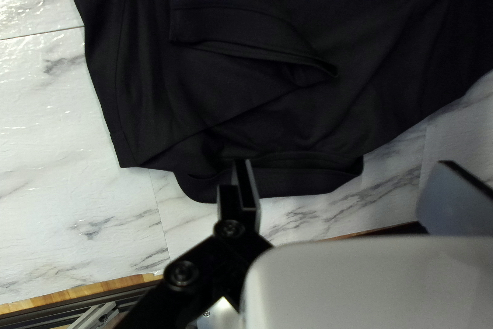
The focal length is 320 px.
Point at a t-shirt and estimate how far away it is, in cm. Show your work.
Pixel: (285, 122)
Opposite edges: (99, 101), (451, 101)
Size in pixels = 451 - 99 = 352 px
True size ≈ 35.1 cm
Depth = focal length · true size / size in pixels = 320 · 35.1 / 352 = 31.9 cm
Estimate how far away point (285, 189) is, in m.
0.331
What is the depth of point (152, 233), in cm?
36.2
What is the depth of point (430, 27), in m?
0.303
